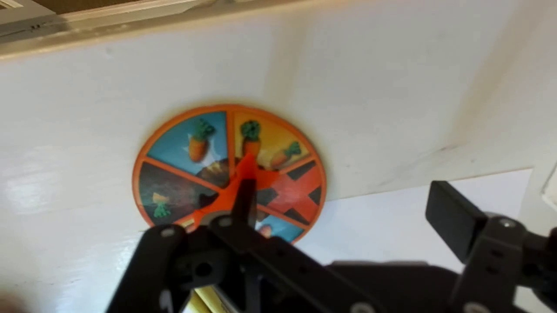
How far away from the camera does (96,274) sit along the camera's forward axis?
7.56 inches

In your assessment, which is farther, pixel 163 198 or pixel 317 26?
pixel 163 198

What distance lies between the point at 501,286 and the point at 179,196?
137mm

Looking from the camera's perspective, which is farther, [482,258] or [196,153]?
[196,153]

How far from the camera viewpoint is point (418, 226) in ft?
0.63

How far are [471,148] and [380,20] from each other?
84 mm

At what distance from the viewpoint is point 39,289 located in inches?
7.66

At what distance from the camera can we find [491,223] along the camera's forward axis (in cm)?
11.5

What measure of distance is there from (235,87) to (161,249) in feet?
0.24

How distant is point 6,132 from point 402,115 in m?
0.18

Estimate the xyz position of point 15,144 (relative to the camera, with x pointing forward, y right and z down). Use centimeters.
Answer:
(14.5, -12.0, -0.6)

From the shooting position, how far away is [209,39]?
0.13 meters

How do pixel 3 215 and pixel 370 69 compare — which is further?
pixel 3 215

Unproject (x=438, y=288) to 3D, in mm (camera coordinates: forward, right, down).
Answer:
(86, 42, 35)

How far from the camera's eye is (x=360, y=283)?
8.6 centimetres

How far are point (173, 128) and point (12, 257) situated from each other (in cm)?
12.8

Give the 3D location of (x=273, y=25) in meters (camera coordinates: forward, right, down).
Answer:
(0.127, -0.003, -0.053)

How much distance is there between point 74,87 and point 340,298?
0.433 ft

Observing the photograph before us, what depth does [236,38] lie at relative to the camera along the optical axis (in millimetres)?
128

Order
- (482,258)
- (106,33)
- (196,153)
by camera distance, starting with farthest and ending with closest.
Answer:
(196,153) > (106,33) > (482,258)

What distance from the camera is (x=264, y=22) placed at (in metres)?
0.13

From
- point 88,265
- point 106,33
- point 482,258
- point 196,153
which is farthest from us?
point 88,265

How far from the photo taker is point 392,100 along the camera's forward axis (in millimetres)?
147
